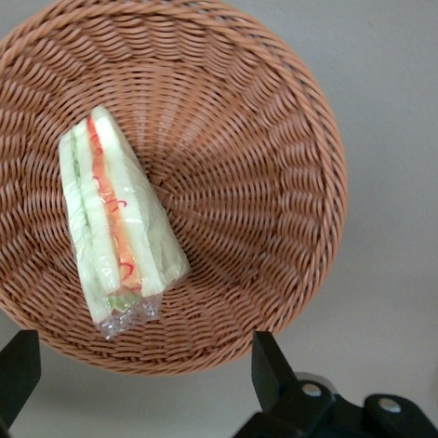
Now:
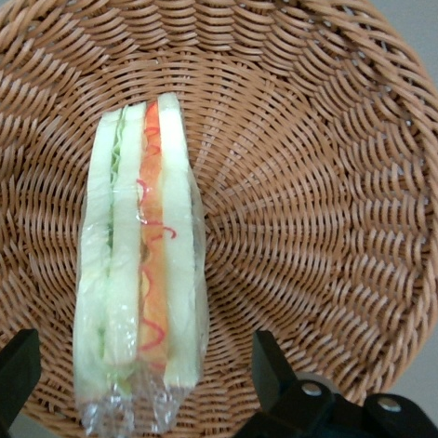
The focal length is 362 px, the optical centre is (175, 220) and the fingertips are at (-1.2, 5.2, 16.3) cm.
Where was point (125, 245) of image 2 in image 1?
[94, 221]
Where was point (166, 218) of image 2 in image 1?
[118, 194]
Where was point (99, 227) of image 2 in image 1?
[78, 216]
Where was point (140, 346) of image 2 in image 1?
[121, 279]
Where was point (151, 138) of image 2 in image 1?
[95, 143]
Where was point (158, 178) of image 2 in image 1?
[105, 170]
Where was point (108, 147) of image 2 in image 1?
[69, 161]
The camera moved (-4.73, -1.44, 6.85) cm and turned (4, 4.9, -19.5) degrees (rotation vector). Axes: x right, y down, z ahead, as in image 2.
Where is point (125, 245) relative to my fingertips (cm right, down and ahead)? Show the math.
In image 1: (94, 221)
Lens distortion: small
With the camera's turn undone = (94, 221) rotated by (-4, -4.9, 19.5) degrees = (62, 213)
Shift in x = 62 − 125 = -63 px
Pixels from centre = 62 − 175 = -113 px
Depth = (focal length × move right − pixels from centre × move ahead) / shift = (362 × (-4.73) − (-113) × 6.85) / (-63) = (-1712.26 − (-774.05)) / (-63) = -938.21 / (-63) = 14.9 cm
Right of the camera = (x − centre x) × depth / focal length = (125 − 175) × 14.9 / 362 = -2.1 cm
Down from the camera = (y − centre y) × depth / focal length = (245 − 220) × 14.9 / 362 = 1.0 cm
Offset = (right, down, depth) − fingertips = (-2.1, 1.0, 14.9) − (-1.2, 5.2, 16.3) = (-0.9, -4.2, -1.4) cm
Would closing now pinch that exact spot? no
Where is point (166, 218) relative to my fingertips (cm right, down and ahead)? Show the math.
In image 1: (118, 194)
Lens distortion: small
With the camera's turn undone = (118, 194) rotated by (-4, -4.9, 19.5) degrees = (95, 196)
Shift in x = 95 − 166 = -71 px
Pixels from centre = 95 − 175 = -80 px
Depth = (focal length × move right − pixels from centre × move ahead) / shift = (362 × (-4.73) − (-80) × 6.85) / (-71) = (-1712.26 − (-548)) / (-71) = -1164.26 / (-71) = 16.4 cm
Right of the camera = (x − centre x) × depth / focal length = (166 − 175) × 16.4 / 362 = -0.4 cm
Down from the camera = (y − centre y) × depth / focal length = (218 − 220) × 16.4 / 362 = -0.1 cm
Offset = (right, down, depth) − fingertips = (-0.4, -0.1, 16.4) − (-1.2, 5.2, 16.3) = (0.8, -5.3, 0.1) cm
Would closing now pinch that exact spot? no
